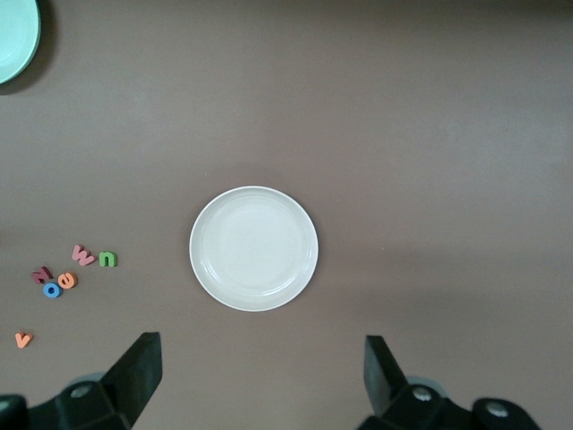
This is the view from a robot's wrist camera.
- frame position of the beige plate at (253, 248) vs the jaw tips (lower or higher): higher
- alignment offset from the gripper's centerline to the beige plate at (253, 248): 4.1 cm left; 3.7 cm down
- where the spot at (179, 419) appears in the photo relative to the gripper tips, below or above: below
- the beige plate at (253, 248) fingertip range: 39.4 cm
